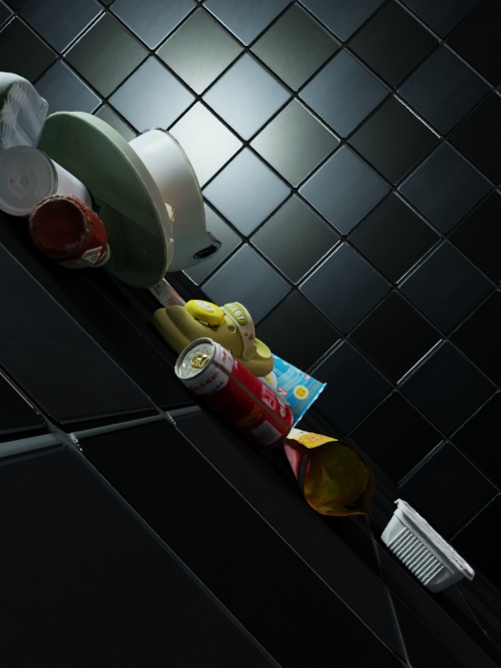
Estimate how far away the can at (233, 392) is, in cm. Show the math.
Edge pixels: (183, 349), (286, 437)
Actual size ≈ 13.6 cm
Size in pixels = √((286 − 183)² + (437 − 349)²) = 135 px
Focal length ≈ 880 px
Distance from the camera = focal length × actual size ÷ size in pixels = 880 × 13.6 ÷ 135 = 88.7 cm
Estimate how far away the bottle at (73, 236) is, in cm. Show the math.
Edge pixels: (29, 233), (107, 234)
Actual size ≈ 7.6 cm
Size in pixels = √((107 − 29)² + (234 − 233)²) = 78 px
Distance from the camera = focal length × actual size ÷ size in pixels = 880 × 7.6 ÷ 78 = 85.7 cm
